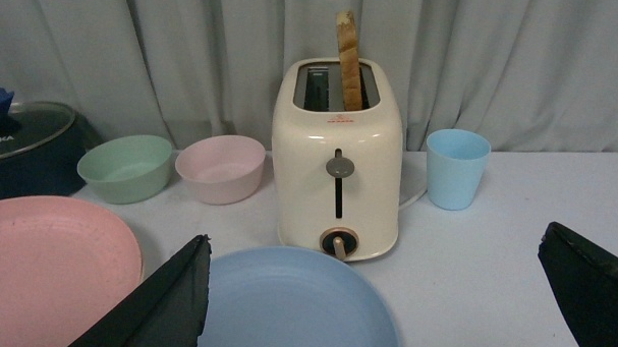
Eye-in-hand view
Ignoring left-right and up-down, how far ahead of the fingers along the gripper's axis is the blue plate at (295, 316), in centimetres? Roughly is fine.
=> 17 cm
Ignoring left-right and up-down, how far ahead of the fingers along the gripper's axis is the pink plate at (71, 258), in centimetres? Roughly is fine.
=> 24 cm
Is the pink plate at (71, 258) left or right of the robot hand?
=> left
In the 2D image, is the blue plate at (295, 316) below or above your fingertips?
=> below
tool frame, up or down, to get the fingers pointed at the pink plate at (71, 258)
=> down
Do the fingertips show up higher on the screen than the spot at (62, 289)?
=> yes
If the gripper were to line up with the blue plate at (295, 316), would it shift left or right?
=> left
